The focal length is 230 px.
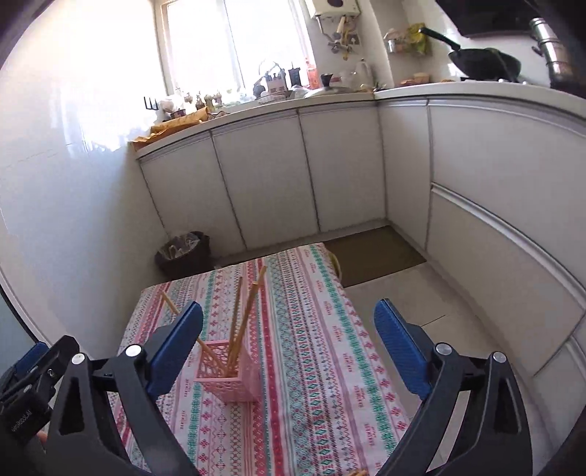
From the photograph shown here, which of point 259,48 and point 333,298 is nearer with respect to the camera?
point 333,298

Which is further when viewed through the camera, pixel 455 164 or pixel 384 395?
pixel 455 164

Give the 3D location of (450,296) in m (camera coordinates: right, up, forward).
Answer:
(0.642, -0.216, 0.714)

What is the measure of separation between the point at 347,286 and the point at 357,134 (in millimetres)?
700

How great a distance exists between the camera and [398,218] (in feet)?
3.449

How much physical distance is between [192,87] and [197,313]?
174.7 cm

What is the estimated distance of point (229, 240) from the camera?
3.732 feet

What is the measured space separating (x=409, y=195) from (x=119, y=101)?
1.425m

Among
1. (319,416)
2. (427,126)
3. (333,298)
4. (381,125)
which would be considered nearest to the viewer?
(319,416)

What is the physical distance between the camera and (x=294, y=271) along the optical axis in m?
0.584

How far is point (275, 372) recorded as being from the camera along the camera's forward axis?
1.153 feet

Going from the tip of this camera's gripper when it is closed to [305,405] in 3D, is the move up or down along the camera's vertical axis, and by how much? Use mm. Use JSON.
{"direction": "down", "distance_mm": 219}

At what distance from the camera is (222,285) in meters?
0.588

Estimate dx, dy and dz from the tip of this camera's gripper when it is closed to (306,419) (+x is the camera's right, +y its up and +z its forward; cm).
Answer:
(2.4, -23.2, 13.3)

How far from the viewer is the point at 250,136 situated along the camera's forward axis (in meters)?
0.905

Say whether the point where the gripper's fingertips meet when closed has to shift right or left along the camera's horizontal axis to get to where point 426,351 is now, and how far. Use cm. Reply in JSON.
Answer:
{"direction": "right", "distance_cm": 5.1}

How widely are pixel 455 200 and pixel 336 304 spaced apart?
21.51 inches

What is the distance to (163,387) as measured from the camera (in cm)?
6.3

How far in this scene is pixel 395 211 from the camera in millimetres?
1075

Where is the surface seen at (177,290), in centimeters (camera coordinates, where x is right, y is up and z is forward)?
(-32.9, -14.4, 60.0)

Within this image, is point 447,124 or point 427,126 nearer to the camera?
point 447,124

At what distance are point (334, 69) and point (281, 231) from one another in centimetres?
118.2

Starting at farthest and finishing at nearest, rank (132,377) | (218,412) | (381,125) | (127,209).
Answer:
(381,125) > (127,209) > (218,412) > (132,377)

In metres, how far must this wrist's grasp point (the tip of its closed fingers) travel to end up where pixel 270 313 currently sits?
0.373

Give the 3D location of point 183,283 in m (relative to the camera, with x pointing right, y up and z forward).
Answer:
(-0.321, -0.126, 0.626)

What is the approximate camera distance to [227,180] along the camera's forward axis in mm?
988

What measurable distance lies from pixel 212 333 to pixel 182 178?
77.9cm
